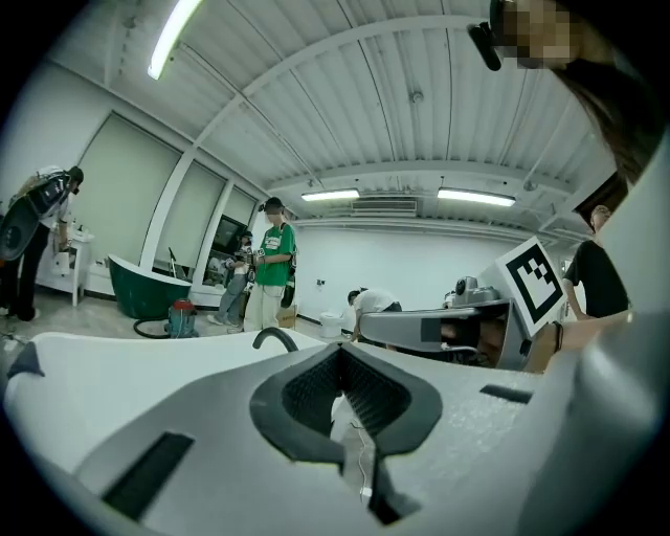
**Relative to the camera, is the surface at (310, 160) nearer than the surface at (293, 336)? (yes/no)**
No.

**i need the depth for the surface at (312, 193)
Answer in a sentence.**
The surface at (312, 193) has a depth from the camera of 2.9 metres.

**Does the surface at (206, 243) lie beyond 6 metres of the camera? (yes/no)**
No.

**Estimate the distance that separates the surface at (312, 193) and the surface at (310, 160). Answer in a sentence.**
The Euclidean distance from the surface at (312, 193) to the surface at (310, 160) measures 0.6 metres.

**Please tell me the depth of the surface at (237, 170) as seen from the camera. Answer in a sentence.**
The estimated depth of the surface at (237, 170) from the camera is 2.5 metres.

